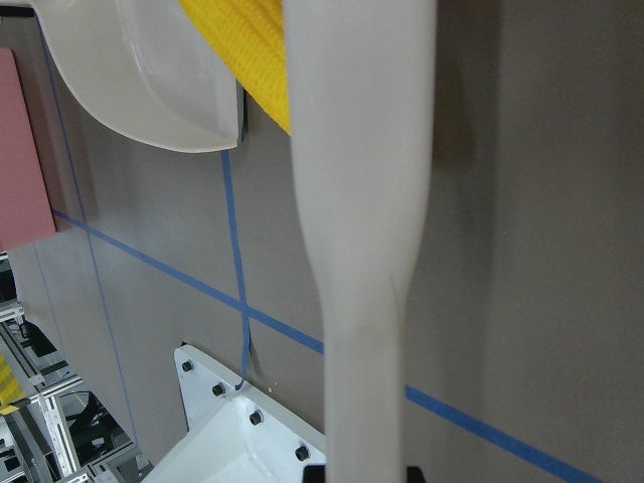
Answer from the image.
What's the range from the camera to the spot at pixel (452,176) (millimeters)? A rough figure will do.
From where the picture was taken, the spot at pixel (452,176) is about 220 mm away.

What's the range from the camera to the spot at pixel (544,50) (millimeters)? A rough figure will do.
From where the picture was taken, the spot at pixel (544,50) is about 176 mm away.

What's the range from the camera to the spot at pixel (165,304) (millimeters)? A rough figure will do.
From where the picture was taken, the spot at pixel (165,304) is about 532 mm away.

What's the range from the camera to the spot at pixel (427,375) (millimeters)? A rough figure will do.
From where the picture was taken, the spot at pixel (427,375) is about 267 mm away.

